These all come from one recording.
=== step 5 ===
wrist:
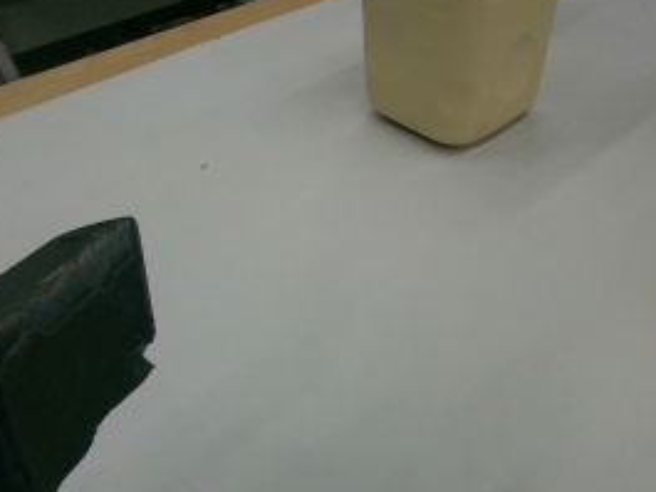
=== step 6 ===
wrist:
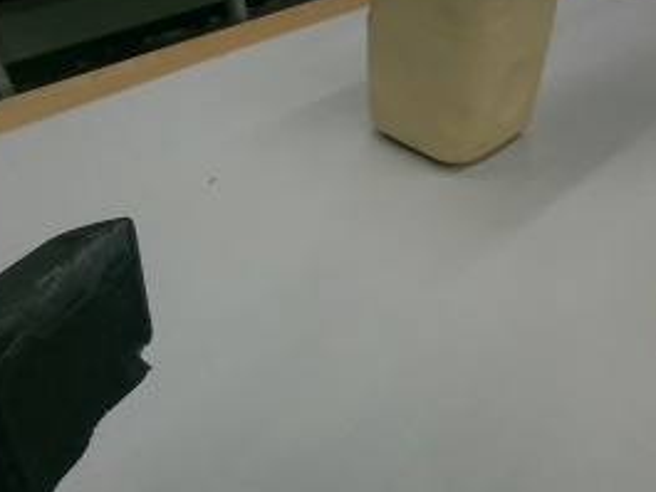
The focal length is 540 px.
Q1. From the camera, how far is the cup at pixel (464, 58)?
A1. 25.8 cm

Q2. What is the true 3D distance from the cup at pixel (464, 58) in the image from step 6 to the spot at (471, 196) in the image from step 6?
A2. 7.1 cm

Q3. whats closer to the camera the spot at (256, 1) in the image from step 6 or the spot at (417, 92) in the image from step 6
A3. the spot at (417, 92) in the image from step 6

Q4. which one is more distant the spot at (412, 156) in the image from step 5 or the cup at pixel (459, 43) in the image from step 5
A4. the spot at (412, 156) in the image from step 5

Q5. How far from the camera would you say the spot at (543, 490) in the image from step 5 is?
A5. 15.8 cm

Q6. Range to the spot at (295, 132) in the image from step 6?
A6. 34.5 cm

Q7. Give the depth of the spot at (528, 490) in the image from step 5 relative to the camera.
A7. 15.8 cm

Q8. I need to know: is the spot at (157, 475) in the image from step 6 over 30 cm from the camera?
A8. no

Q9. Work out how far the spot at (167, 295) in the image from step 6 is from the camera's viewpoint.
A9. 24.5 cm

